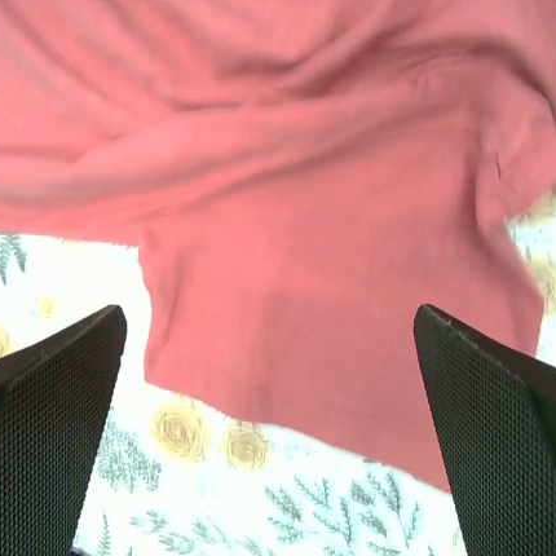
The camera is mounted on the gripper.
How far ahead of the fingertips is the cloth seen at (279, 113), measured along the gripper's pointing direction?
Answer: 0.12 meters along the approach axis.
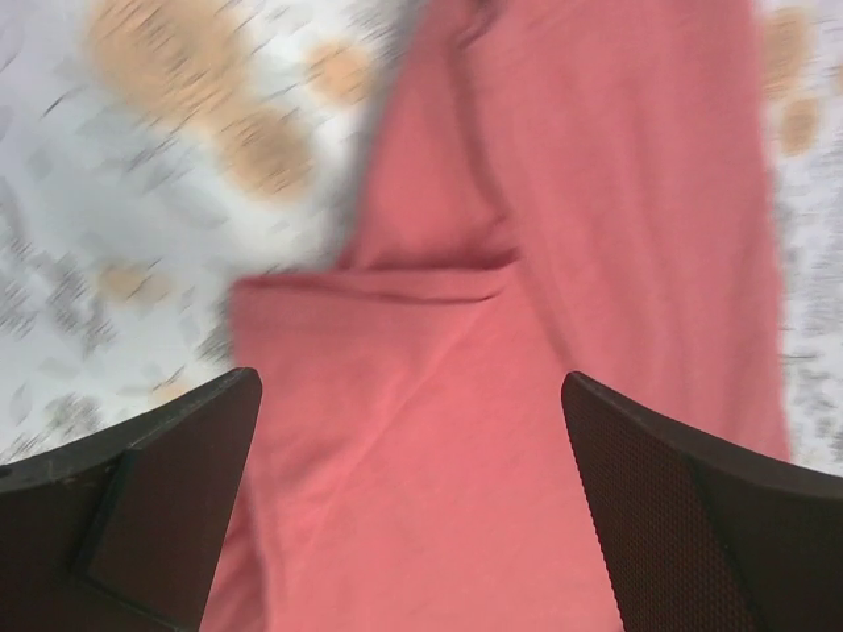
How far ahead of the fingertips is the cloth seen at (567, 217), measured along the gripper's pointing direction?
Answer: 0.10 meters along the approach axis.
